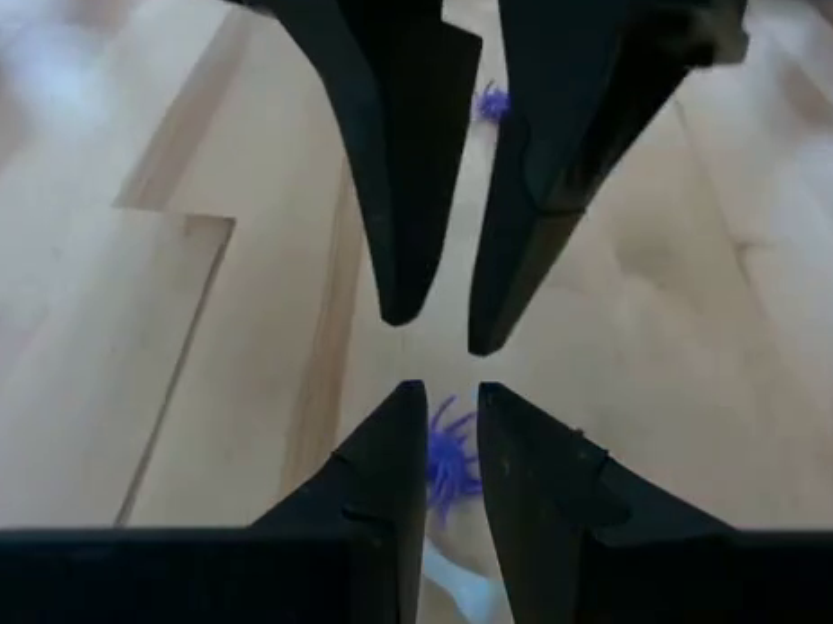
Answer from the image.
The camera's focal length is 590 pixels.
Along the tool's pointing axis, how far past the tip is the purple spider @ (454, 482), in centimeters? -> 2.1
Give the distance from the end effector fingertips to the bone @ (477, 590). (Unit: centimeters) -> 4.5
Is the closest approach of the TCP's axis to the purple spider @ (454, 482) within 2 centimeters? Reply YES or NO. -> NO.
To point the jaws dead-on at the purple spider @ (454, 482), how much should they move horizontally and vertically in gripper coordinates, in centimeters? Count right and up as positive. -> 0.3, -3.3
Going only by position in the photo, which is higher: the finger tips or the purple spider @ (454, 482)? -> The finger tips.
